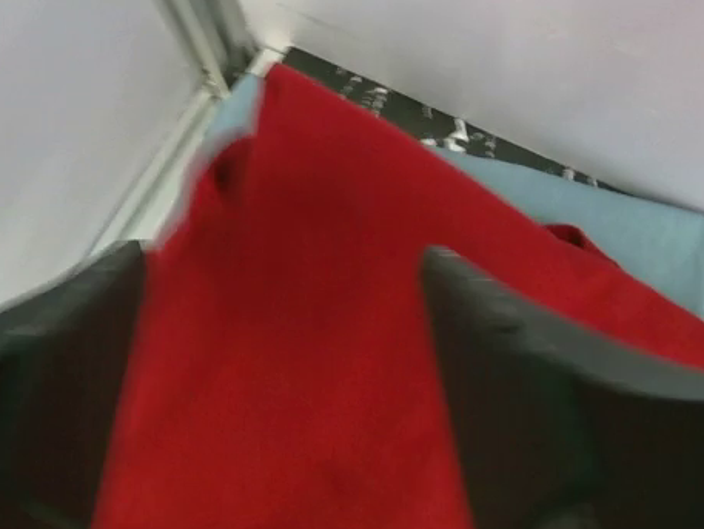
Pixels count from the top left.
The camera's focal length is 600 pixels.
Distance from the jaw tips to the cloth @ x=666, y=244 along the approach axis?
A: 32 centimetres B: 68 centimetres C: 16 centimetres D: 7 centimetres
D
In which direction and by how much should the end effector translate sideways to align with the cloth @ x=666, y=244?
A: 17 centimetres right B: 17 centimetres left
A
